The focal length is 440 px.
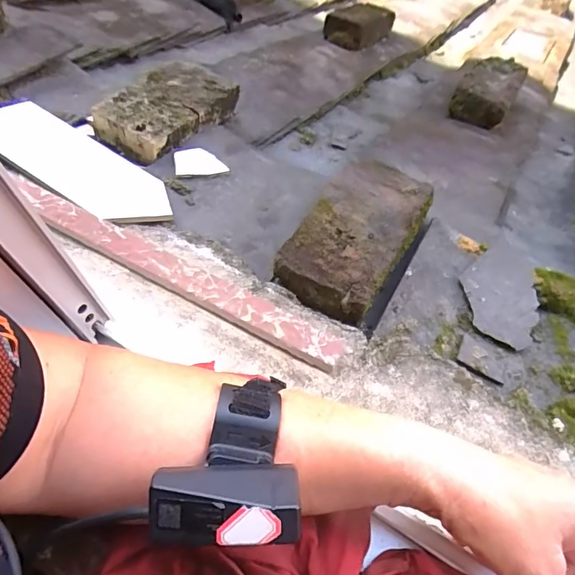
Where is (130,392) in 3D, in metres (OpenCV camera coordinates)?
(-0.087, 0.058, 0.245)

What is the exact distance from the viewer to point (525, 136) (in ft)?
3.143

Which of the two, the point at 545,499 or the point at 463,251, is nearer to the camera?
the point at 545,499

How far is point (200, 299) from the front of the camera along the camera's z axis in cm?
44.7

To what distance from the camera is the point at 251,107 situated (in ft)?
2.690

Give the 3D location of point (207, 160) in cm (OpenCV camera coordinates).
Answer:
(-11.6, -18.3, 64.3)

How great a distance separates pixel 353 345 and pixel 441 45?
1409 millimetres

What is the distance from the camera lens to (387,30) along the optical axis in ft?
4.099

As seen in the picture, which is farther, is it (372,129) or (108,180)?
(372,129)

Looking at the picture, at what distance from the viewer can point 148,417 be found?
237 millimetres

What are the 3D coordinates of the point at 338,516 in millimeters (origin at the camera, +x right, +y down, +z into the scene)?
(32, 141, 274)

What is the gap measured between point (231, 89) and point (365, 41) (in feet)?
2.047

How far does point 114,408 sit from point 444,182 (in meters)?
0.611

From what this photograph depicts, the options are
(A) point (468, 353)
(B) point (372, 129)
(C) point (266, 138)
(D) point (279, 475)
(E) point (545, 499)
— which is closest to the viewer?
(D) point (279, 475)

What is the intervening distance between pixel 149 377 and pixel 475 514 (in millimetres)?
188

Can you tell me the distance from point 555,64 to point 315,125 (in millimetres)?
1002

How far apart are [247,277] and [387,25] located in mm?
1085

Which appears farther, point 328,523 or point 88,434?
point 328,523

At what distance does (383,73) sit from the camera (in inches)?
45.76

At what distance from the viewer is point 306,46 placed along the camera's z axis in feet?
3.493

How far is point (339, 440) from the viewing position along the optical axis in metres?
0.241

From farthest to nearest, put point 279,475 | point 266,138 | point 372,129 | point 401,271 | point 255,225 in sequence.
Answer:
point 372,129 → point 266,138 → point 255,225 → point 401,271 → point 279,475

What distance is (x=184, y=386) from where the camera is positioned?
0.252m
